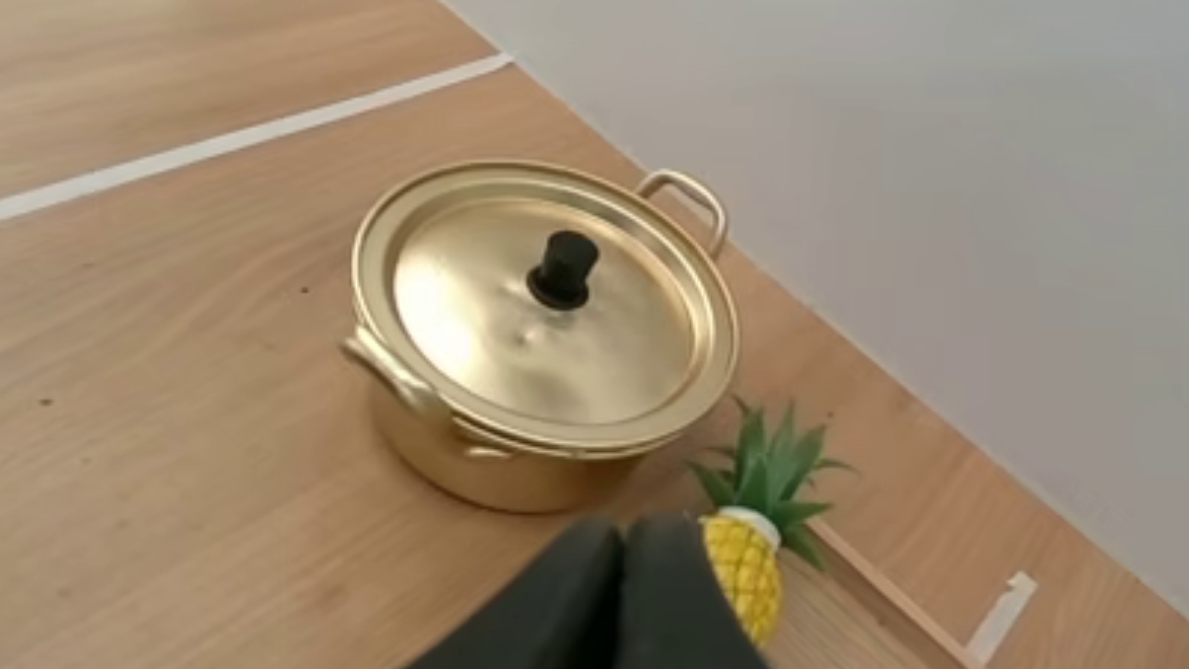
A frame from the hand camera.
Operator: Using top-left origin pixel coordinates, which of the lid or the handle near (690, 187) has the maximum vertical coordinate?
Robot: the lid
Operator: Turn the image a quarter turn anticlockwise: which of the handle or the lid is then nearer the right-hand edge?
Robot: the lid
